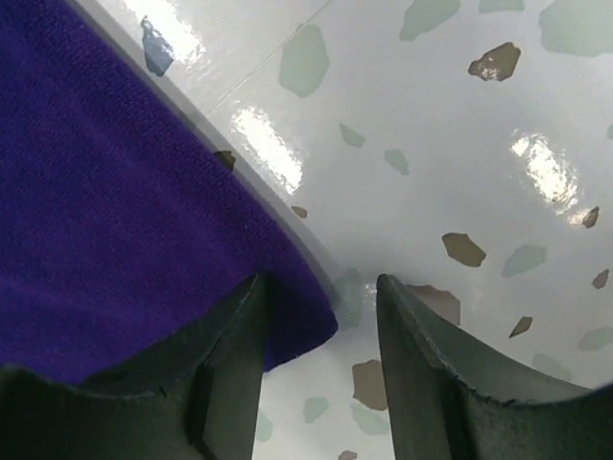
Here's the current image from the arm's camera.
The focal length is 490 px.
what is distance of point column 342, row 65 to the camera
1) 69 mm
2) 130 mm
2)
how far between point column 544, row 171 and point column 604, row 89
1) 13 mm
2) 25 mm
2)
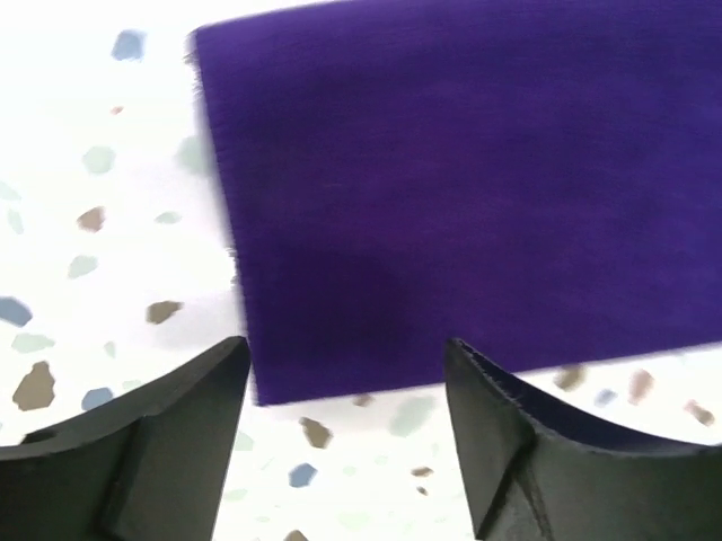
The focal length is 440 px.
what is distance of point column 282, row 95 to the camera
1) 160 mm
2) 76 mm
3) 36 mm
1)
how far between point column 117, row 232 and point column 426, row 165
1) 124 mm
2) 62 mm
1)
